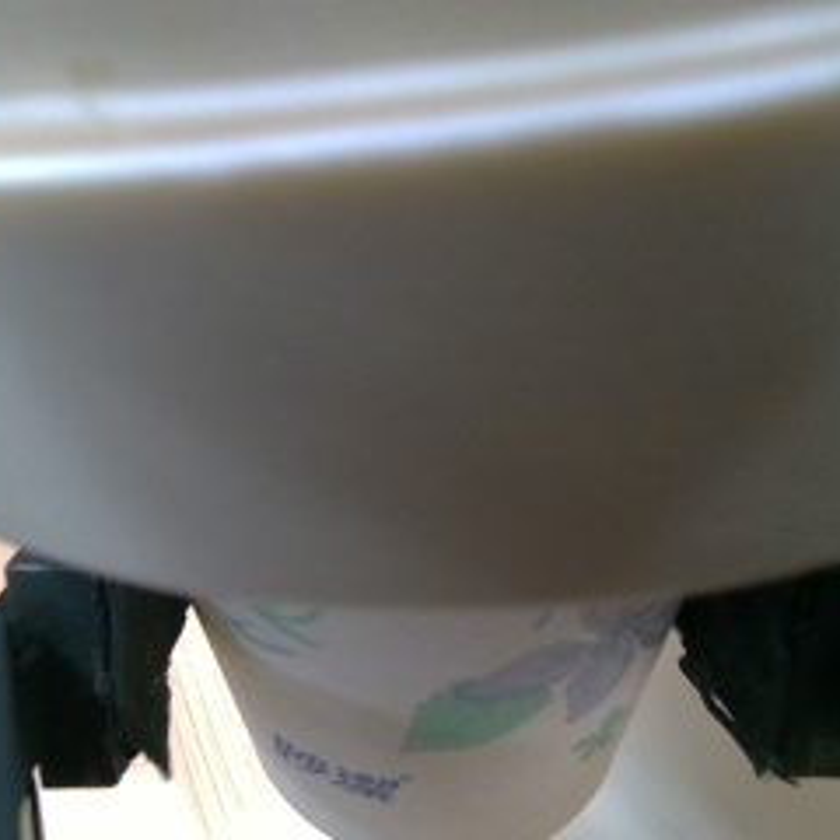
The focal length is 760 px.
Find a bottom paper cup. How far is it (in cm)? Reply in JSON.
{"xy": [439, 736], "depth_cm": 7.2}
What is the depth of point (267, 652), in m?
0.070
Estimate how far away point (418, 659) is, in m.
0.064
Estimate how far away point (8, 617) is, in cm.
7.0
